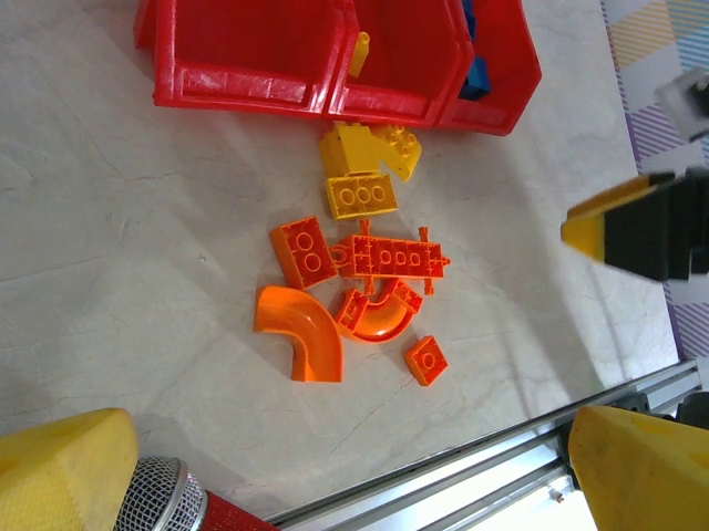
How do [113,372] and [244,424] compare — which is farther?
[244,424]

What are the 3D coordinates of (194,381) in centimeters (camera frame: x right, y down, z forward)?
(-9.7, 7.2, 27.4)

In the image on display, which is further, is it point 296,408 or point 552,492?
point 552,492

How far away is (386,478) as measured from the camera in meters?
0.34

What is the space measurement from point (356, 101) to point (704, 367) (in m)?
0.75

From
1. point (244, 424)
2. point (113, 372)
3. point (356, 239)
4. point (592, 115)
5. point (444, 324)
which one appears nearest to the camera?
point (113, 372)

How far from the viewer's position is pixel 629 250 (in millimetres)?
272

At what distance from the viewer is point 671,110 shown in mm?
270

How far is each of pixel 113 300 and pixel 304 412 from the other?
5.82 inches

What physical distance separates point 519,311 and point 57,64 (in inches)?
17.86

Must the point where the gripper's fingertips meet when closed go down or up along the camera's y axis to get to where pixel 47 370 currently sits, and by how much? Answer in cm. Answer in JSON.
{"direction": "down", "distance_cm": 2.1}

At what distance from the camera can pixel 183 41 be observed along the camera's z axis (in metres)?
0.31

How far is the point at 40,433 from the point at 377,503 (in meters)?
0.31

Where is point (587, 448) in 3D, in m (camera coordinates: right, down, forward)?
(0.048, 0.037, 0.087)

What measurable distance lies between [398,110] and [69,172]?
0.25 m

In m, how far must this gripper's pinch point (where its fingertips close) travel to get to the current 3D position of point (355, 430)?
0.26

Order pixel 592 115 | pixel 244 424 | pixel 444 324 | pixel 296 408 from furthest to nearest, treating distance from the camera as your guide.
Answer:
pixel 592 115 → pixel 444 324 → pixel 296 408 → pixel 244 424

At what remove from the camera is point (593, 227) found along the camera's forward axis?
281mm

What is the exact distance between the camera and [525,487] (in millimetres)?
431

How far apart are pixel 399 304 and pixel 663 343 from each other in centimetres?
54.2

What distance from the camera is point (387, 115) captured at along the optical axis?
0.37 m

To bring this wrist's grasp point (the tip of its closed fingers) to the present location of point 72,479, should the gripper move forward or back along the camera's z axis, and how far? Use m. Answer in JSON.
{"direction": "back", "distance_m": 0.019}

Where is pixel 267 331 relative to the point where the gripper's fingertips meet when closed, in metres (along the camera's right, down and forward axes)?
(-0.055, 0.008, 0.202)

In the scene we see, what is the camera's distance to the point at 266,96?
0.985 ft

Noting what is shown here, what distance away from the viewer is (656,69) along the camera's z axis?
753mm

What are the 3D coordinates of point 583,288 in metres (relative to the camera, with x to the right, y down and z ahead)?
(0.303, 0.027, 0.556)
